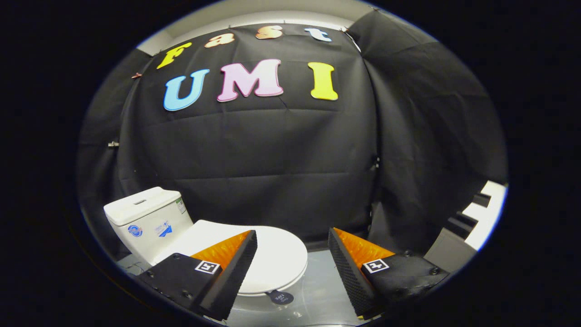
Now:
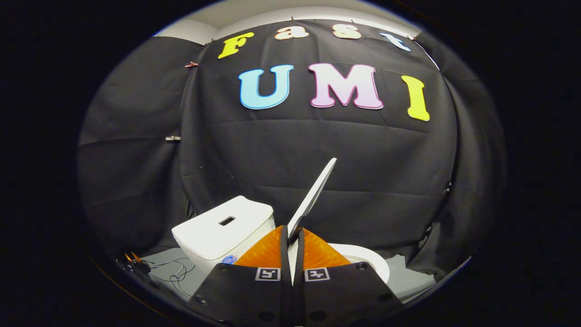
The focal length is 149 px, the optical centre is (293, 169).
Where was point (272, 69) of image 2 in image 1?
[192, 74]
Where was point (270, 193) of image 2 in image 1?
[187, 185]
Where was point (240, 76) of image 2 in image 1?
[167, 83]
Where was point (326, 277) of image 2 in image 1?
on the gripper
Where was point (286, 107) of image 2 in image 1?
[198, 106]
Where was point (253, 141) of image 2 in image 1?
[172, 139]
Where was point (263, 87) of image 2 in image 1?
[182, 91]
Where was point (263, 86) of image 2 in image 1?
[182, 90]
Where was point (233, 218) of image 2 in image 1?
[145, 200]
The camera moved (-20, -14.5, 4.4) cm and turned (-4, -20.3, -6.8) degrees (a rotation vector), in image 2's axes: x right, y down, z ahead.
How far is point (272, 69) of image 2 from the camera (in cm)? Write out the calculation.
In image 1: (192, 74)
Lens distortion: too large to triangulate
Estimated depth: about 65.3 cm
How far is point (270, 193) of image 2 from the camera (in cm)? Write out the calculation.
In image 1: (187, 185)
Lens distortion: too large to triangulate
Estimated depth: about 82.8 cm
